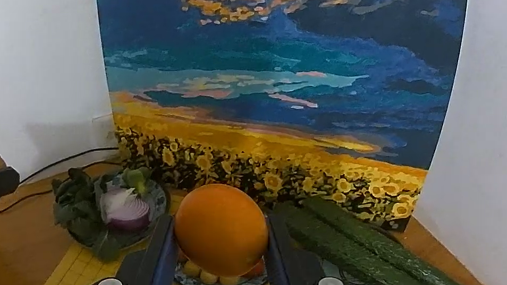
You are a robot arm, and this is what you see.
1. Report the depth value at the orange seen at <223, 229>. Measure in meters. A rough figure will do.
About 0.10 m.
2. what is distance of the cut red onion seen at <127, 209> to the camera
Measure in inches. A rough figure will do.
About 17 in.
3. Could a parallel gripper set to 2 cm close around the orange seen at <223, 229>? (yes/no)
No.
